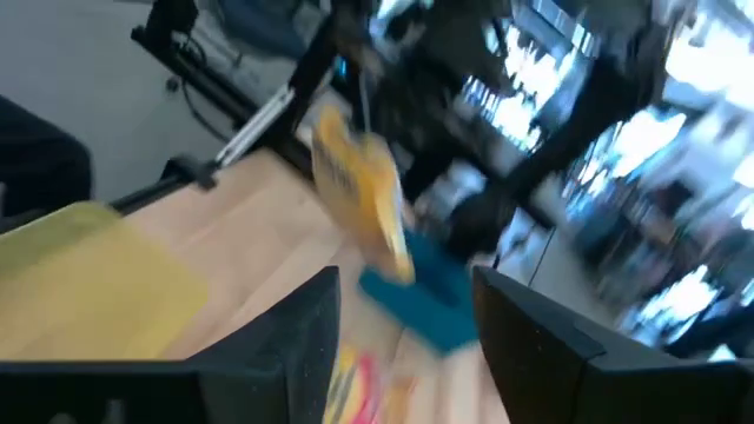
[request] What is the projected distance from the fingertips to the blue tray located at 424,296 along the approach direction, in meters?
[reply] 0.331 meters
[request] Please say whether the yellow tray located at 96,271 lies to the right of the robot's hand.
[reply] no
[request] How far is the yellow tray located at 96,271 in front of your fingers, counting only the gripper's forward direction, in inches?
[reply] 7.6 inches
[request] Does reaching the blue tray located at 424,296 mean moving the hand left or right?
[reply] right
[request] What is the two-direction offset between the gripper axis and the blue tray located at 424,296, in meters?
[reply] 0.053 meters to the right, 0.218 meters down
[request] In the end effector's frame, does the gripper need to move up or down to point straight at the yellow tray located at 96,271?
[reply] down
